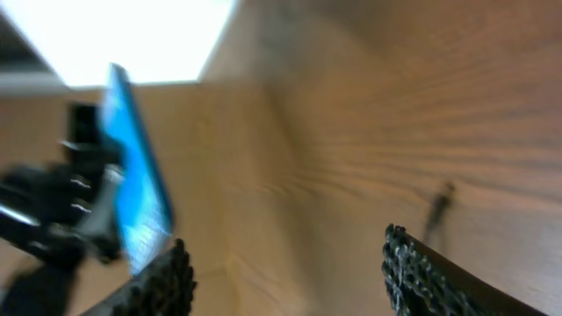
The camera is 7.9 inches above the tabletop.
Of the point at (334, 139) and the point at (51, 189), the point at (51, 189) is higher.
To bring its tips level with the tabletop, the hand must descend 6.5 inches.
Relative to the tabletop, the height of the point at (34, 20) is 12.6 inches.
